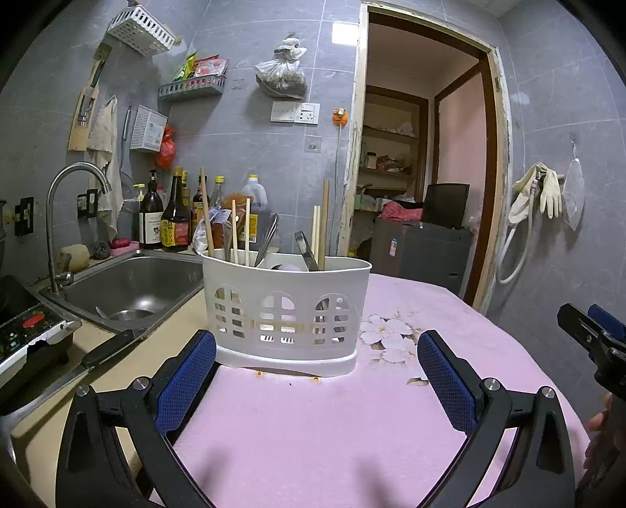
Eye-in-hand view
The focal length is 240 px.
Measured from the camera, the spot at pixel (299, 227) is 86 cm away.
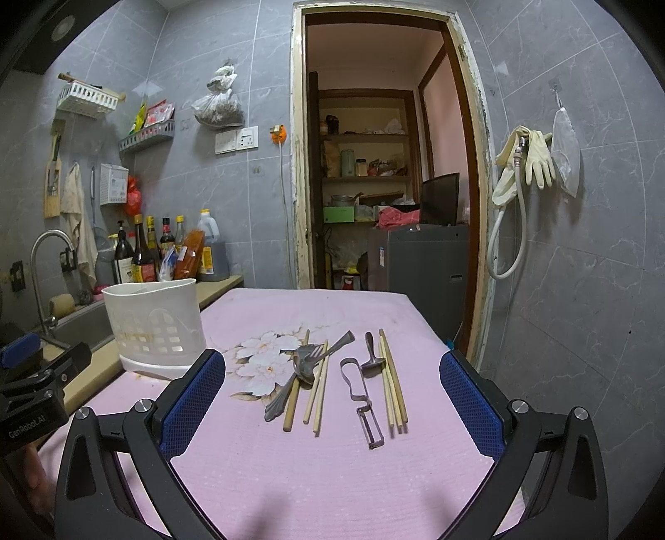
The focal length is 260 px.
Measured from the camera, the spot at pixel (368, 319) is 48 cm away.
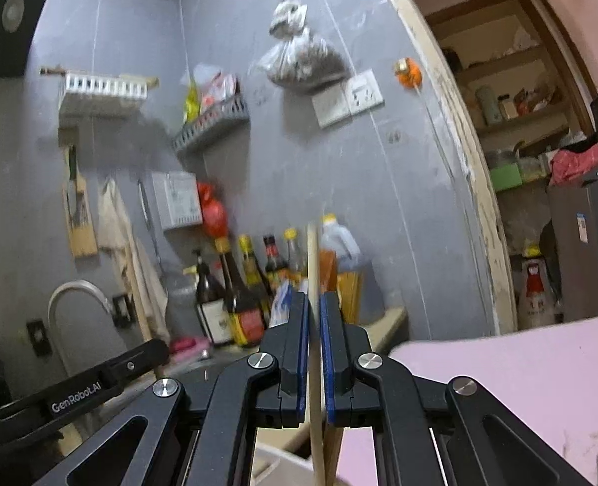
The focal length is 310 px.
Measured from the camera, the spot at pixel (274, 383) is 8 cm away.
